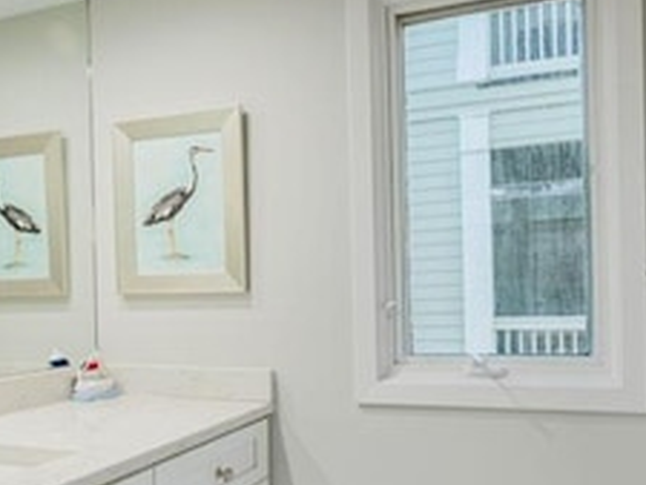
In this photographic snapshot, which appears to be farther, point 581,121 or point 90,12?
point 90,12

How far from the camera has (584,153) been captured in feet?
6.09

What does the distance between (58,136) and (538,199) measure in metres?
1.38

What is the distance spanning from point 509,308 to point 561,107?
52 centimetres

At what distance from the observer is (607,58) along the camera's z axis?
1.79 m

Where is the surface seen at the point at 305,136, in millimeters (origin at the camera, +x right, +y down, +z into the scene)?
(-64, -280, 1980)

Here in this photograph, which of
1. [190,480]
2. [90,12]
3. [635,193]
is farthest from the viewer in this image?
[90,12]

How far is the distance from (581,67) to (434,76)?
1.17ft

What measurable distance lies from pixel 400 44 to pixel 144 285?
1.00 m

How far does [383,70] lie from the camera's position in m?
1.98

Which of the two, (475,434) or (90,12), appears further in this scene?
(90,12)

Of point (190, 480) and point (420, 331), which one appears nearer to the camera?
point (190, 480)

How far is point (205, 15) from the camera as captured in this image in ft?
6.87

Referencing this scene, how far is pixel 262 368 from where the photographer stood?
196cm

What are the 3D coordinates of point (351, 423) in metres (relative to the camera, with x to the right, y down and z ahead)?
(0.07, 0.50, 1.88)

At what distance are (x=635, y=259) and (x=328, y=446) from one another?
0.88 meters

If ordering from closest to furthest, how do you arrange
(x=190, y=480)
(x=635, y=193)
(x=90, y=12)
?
(x=190, y=480), (x=635, y=193), (x=90, y=12)

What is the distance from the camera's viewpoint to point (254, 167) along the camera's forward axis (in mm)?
2013

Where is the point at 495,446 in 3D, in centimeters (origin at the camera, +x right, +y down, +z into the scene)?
(42, 52, 177)

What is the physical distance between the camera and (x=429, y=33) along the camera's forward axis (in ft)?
6.60

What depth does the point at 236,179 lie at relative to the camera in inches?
78.3

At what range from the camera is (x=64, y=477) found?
3.50 feet

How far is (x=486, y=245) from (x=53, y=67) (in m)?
1.37
